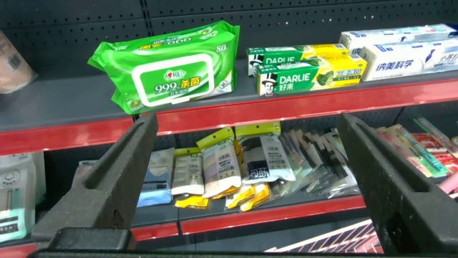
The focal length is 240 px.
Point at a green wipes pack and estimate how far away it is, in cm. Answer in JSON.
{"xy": [169, 68], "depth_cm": 34.0}
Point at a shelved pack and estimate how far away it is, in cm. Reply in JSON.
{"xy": [401, 59], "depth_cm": 41.9}
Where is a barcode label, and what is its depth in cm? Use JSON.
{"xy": [15, 61], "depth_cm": 43.2}
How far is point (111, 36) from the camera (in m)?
0.593
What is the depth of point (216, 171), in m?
0.754
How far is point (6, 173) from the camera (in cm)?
66.9
